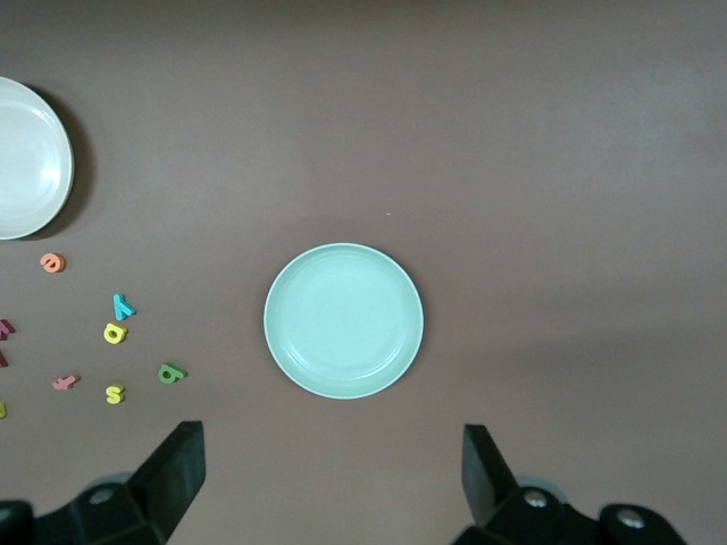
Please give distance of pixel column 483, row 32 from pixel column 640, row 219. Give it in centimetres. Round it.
30
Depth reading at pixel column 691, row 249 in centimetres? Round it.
54
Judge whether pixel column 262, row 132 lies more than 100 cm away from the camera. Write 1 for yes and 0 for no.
0
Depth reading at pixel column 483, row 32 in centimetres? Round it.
52
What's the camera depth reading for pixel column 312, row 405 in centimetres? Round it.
59
